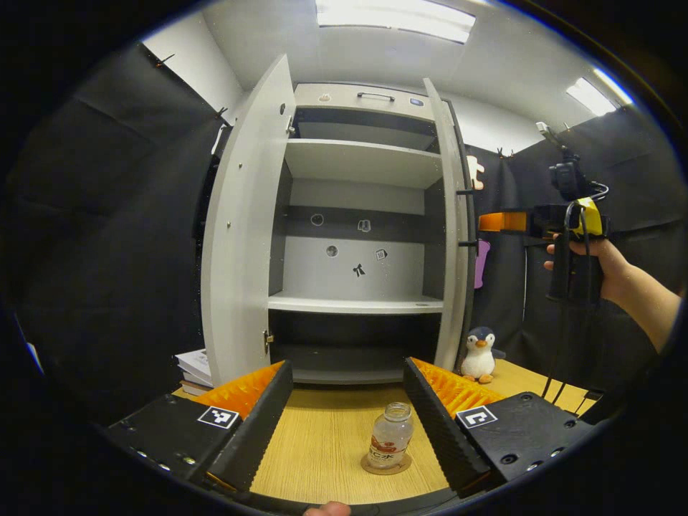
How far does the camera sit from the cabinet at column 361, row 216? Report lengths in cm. The camera is 75.7 cm from the cabinet at column 361, row 216.
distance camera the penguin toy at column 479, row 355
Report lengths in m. I'd estimate 0.576 m.
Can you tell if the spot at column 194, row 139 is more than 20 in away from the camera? Yes.
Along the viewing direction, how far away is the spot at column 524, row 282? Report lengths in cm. About 91.3 cm from the camera.
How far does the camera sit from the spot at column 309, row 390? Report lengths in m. 0.567 m.
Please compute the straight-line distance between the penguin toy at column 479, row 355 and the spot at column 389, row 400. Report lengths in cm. 32.6 cm or so.
